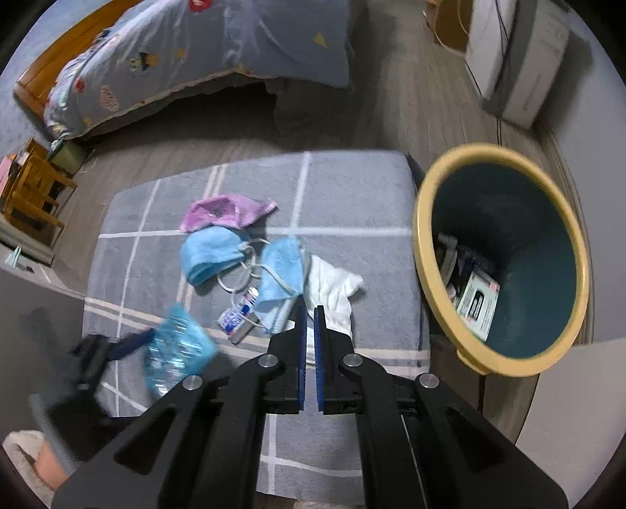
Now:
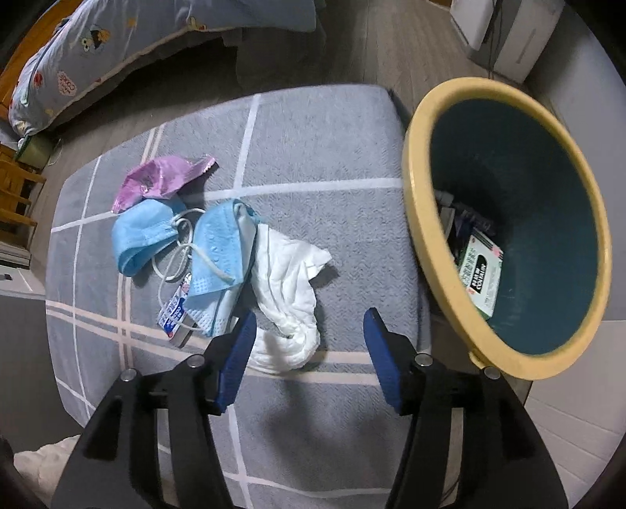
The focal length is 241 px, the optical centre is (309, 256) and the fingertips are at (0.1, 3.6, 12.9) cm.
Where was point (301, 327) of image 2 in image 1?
[340, 329]
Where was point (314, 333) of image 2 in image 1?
[349, 333]
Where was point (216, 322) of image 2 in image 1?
[276, 322]
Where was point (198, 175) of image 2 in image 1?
[263, 214]
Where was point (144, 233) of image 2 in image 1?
[213, 252]
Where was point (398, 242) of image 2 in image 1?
[408, 274]
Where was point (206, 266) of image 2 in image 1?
[275, 281]
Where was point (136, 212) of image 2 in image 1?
[207, 235]
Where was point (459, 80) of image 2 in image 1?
[462, 147]
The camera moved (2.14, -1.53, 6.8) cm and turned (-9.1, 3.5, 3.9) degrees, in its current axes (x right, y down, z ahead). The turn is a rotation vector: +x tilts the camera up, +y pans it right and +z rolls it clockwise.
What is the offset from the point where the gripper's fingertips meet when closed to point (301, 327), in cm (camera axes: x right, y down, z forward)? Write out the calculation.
Match in image 1: (340, 329)
Lens distortion: small
With the camera's turn undone = (340, 329) rotated by (9.1, -3.5, -3.9) degrees = (328, 287)
Disparity in y = 287 - 327 = -40 px
Pixels from centre = 287 - 256 = 31 px
Depth = (focal length * move down - pixels from centre * move ahead) / disparity = (241 * (-1.53) - 31 * 6.8) / (-40) = (-368.73 - 210.8) / (-40) = -579.53 / (-40) = 14.5 cm
Right of the camera = (x - centre x) * depth / focal length = (301 - 309) * 14.5 / 241 = -0.5 cm
Down from the camera = (y - centre y) * depth / focal length = (327 - 256) * 14.5 / 241 = 4.3 cm
Offset = (right, down, depth) - fingertips = (-0.5, 4.3, 14.5) - (0.1, 3.6, 12.9) = (-0.6, 0.7, 1.6) cm
Between the fingers? maybe
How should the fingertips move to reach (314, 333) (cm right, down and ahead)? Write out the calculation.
Match in image 1: (349, 333)
Lens distortion: small
With the camera's turn undone = (349, 333) rotated by (9.1, -3.5, -3.9) degrees = (336, 290)
Disparity in y = 290 - 333 = -43 px
Pixels from centre = 290 - 256 = 34 px
Depth = (focal length * move down - pixels from centre * move ahead) / disparity = (241 * (-1.53) - 34 * 6.8) / (-43) = (-368.73 - 231.2) / (-43) = -599.93 / (-43) = 14.0 cm
Right of the camera = (x - centre x) * depth / focal length = (314 - 309) * 14.0 / 241 = 0.3 cm
Down from the camera = (y - centre y) * depth / focal length = (333 - 256) * 14.0 / 241 = 4.5 cm
Offset = (right, down, depth) - fingertips = (0.3, 4.5, 14.0) - (0.1, 3.6, 12.9) = (0.2, 0.9, 1.1) cm
Between the fingers? maybe
